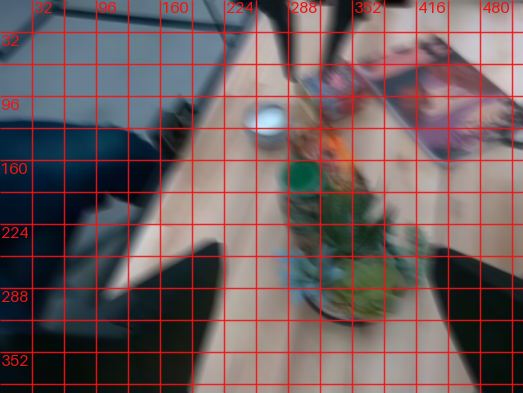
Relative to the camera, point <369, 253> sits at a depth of 12.5 in.
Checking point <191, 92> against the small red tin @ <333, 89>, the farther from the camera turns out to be point <191, 92>.
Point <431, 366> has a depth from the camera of 13.0 in.
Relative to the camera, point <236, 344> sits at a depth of 15.0 in.
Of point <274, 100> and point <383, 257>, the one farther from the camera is point <274, 100>.
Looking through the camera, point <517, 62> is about 19.8 in away.
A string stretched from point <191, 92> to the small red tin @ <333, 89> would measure 52.9 in.
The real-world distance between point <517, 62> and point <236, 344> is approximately 22.4 in.
